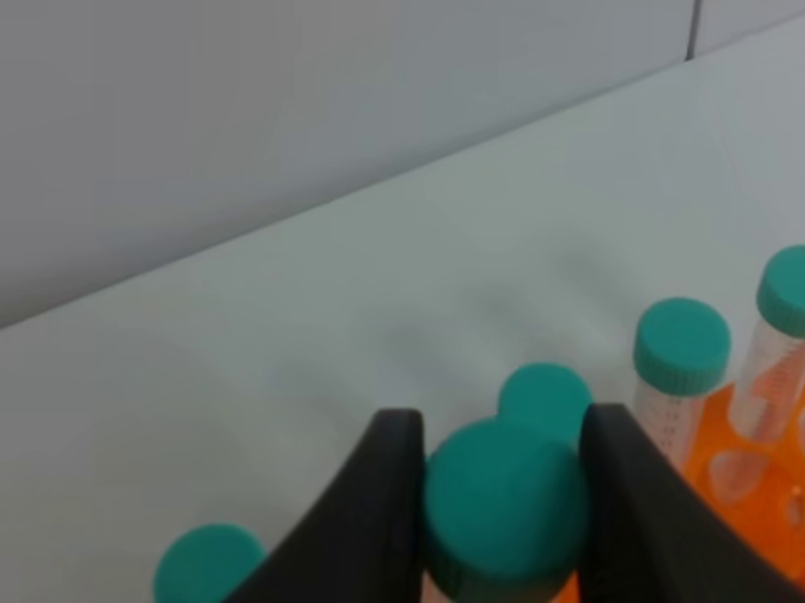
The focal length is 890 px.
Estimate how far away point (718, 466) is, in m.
0.245
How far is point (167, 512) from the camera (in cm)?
26.8
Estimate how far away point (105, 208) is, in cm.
33.6
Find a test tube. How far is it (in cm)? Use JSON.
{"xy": [682, 337], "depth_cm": 19.0}
